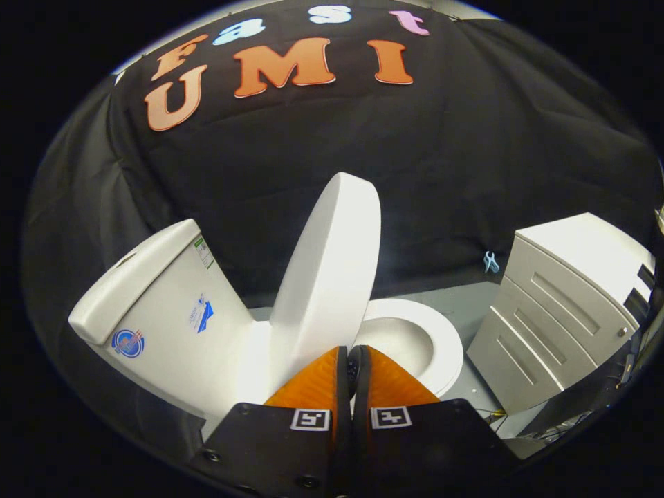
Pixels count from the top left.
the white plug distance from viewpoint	not in view
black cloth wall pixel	(455,166)
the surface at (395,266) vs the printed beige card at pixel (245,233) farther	not in the image
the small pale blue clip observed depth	123.4 cm
